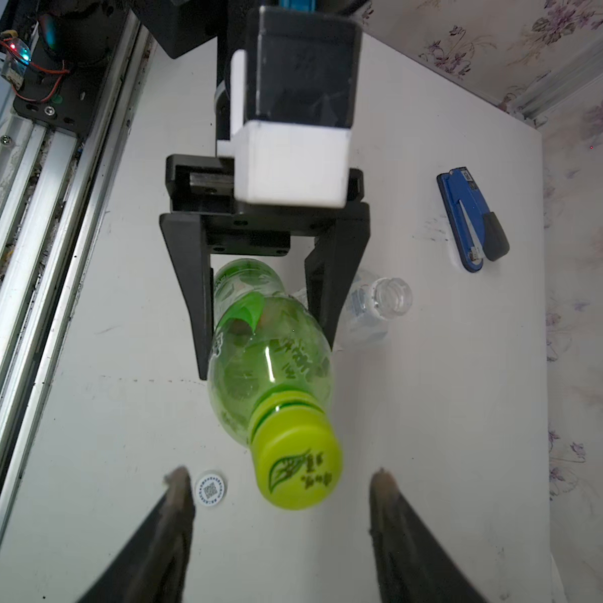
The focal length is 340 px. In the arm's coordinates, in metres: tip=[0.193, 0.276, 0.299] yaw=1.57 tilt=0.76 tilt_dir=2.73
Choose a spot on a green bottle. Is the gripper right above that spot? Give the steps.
Green bottle: at (269, 378)
Where the gripper would land: (273, 486)
Gap right in the picture ≈ 0.007 m
Gap up in the picture ≈ 0.030 m
Picture right, in the arm's axes = (cos(yaw), sin(yaw)) = (cos(1.57), sin(1.57)) = (0.001, 1.000)
Picture up, in the arm's axes = (-sin(yaw), cos(yaw)) = (-1.000, 0.001)
Move = gap right · picture right + gap up · picture up = 0.007 · (0.001, 1.000) + 0.030 · (-1.000, 0.001) = (-0.030, 0.007) m
Goal = tip + move = (0.193, 0.276) + (-0.030, 0.007) = (0.163, 0.283) m
Length of the move = √((-0.030)² + 0.007²) = 0.031 m
Lined up (within 0.02 m)? 0.031 ≥ 0.02, so no
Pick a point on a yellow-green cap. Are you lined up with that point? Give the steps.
Yellow-green cap: at (295, 448)
Where the gripper would land: (273, 486)
Gap right in the picture ≈ 0.006 m
Gap up in the picture ≈ 0.011 m
Picture right, in the arm's axes = (cos(yaw), sin(yaw)) = (cos(1.57), sin(1.57)) = (0.001, 1.000)
Picture up, in the arm's axes = (-sin(yaw), cos(yaw)) = (-1.000, 0.001)
Move = gap right · picture right + gap up · picture up = 0.006 · (0.001, 1.000) + 0.011 · (-1.000, 0.001) = (-0.011, 0.006) m
Goal = tip + move = (0.193, 0.276) + (-0.011, 0.006) = (0.182, 0.282) m
Length of the move = √((-0.011)² + 0.006²) = 0.013 m
Lined up (within 0.02 m)? 0.013 < 0.02, so yes
